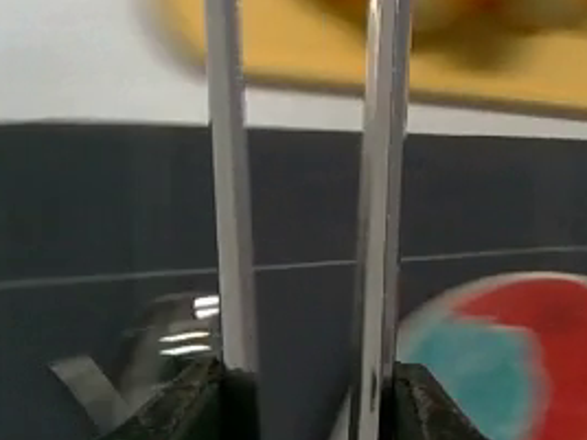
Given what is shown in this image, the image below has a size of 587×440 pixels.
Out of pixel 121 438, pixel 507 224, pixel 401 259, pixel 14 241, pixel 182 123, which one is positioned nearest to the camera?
pixel 121 438

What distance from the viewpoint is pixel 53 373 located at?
1.015ft

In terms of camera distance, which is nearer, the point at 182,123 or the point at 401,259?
the point at 182,123

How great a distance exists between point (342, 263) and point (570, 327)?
11.2 centimetres

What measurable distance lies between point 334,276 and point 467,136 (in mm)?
98

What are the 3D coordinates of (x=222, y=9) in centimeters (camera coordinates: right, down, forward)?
(-2.8, -8.4, 35.6)

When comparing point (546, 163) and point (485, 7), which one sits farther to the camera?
point (546, 163)

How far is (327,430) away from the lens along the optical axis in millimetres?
349

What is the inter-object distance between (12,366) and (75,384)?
2.3 cm

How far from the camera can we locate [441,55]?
0.405 meters

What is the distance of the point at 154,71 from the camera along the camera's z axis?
1.148 feet

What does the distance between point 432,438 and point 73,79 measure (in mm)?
267

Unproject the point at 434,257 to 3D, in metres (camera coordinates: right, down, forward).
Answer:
(0.064, 0.017, 0.383)

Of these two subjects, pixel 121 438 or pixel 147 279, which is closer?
pixel 121 438

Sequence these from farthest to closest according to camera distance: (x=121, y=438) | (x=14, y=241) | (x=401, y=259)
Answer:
(x=401, y=259) > (x=14, y=241) > (x=121, y=438)

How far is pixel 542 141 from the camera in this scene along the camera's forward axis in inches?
16.48

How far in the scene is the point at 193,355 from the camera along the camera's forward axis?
313mm

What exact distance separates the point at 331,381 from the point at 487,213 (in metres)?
0.112

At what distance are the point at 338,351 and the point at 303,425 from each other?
34 mm

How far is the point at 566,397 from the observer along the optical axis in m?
0.386

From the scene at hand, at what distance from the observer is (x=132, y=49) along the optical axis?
1.142ft

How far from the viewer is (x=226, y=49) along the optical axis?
0.355 m

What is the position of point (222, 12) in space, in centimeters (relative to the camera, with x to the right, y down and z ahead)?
(-2.8, -8.3, 35.6)
